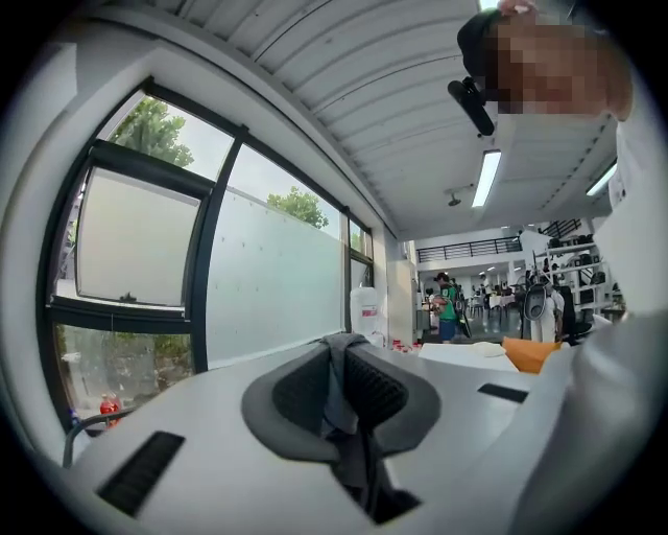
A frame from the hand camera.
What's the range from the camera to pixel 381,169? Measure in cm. Pixel 381,169 sits about 188 cm away.
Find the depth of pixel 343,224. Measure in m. 2.23 m.
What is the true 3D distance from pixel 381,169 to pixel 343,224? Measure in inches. Roughly 36 in in a straight line.
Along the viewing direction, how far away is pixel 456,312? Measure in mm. Somewhere near 2174 mm.
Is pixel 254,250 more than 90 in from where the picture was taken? No.
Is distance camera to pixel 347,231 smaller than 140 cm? No.
